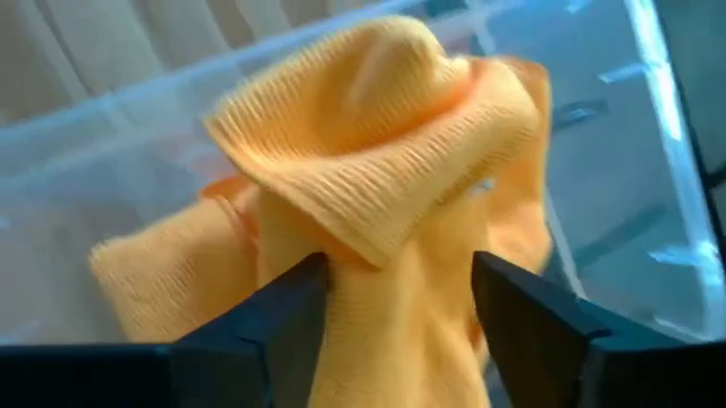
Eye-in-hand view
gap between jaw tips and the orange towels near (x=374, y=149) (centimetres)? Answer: 3.6
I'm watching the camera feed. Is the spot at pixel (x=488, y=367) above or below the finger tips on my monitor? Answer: below
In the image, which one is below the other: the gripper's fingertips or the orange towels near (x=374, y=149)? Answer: the gripper's fingertips
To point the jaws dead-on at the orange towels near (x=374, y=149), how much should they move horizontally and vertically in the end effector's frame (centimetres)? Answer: left: 0.9 and up: 3.3
